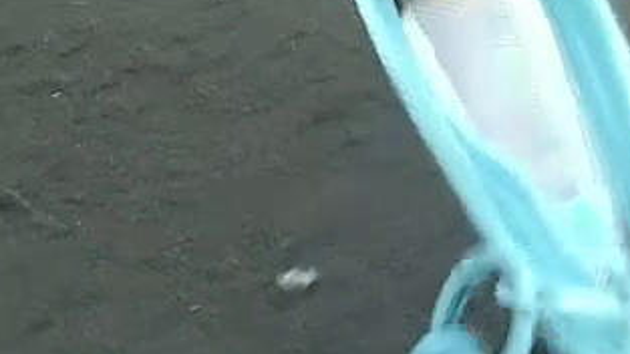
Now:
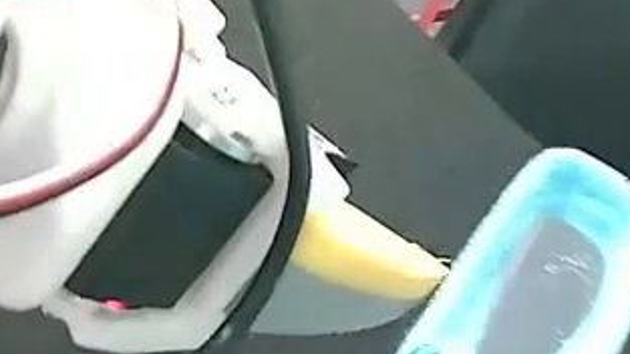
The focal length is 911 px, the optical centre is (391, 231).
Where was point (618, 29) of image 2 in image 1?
out of view
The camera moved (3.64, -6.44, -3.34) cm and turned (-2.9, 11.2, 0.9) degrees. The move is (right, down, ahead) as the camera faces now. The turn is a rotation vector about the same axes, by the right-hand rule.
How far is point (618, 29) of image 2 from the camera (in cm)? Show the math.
Same point in image 1: out of view, so can't triangulate
Depth by eye ≈ 69.2 cm
